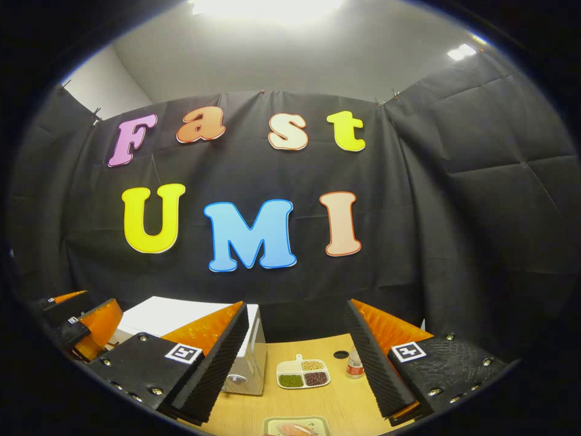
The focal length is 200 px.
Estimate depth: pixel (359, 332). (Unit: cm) Roughly 9.9 cm from the viewpoint.
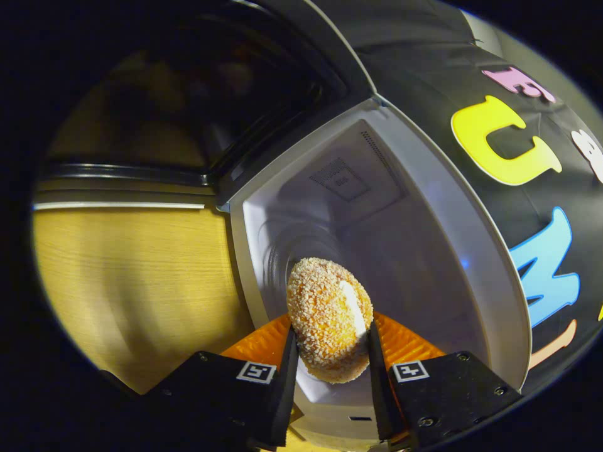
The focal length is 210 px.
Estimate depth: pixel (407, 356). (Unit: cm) Roughly 6.5 cm from the viewpoint.
